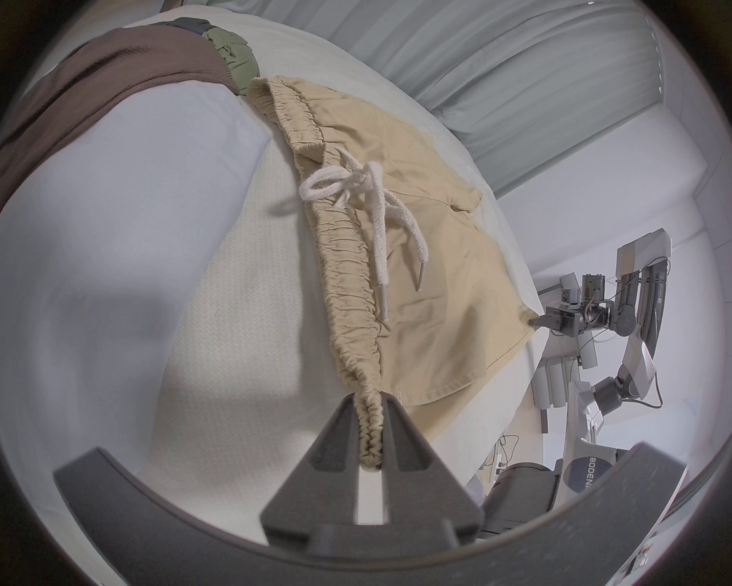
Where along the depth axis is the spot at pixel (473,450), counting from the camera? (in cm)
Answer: The estimated depth of the spot at pixel (473,450) from the camera is 16.1 centimetres.
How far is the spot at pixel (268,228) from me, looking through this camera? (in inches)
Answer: Relative to the camera, the spot at pixel (268,228) sits at a depth of 4.4 inches.
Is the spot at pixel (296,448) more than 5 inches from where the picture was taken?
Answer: no
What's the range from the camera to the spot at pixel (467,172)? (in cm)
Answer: Along the camera's viewing axis, the spot at pixel (467,172) is 63.0 centimetres out.
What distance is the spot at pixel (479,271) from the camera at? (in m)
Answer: From where the picture was taken, the spot at pixel (479,271) is about 0.256 metres away.
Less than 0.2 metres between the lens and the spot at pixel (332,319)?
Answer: yes
